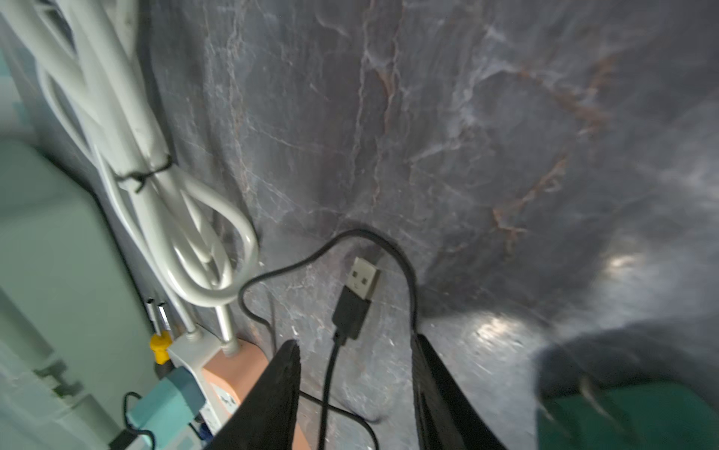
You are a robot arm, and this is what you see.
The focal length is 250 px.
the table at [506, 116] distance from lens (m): 0.063
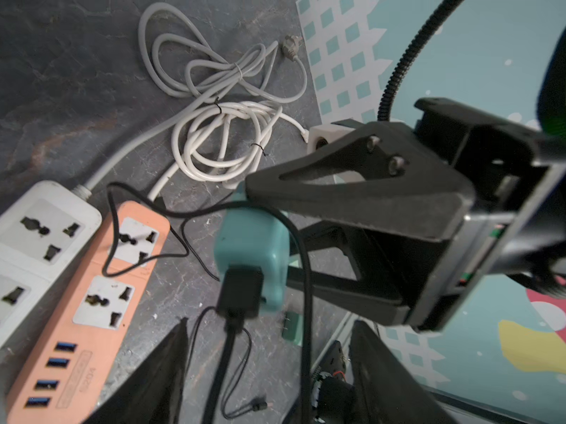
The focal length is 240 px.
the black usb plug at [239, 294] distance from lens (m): 0.078
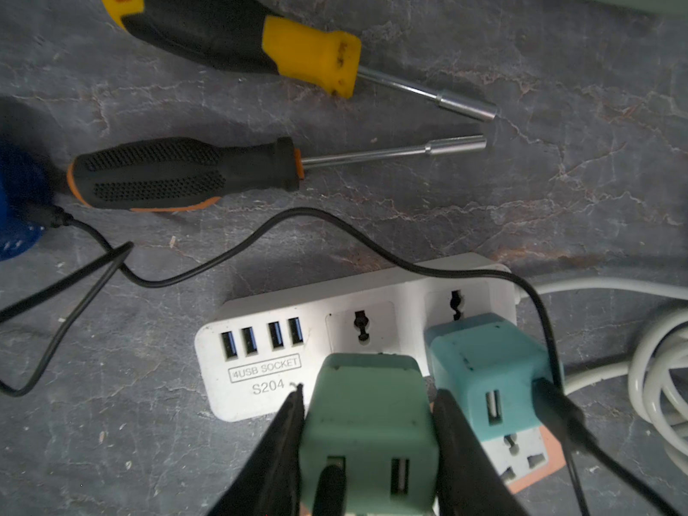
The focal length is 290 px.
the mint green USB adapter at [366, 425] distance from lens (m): 0.076
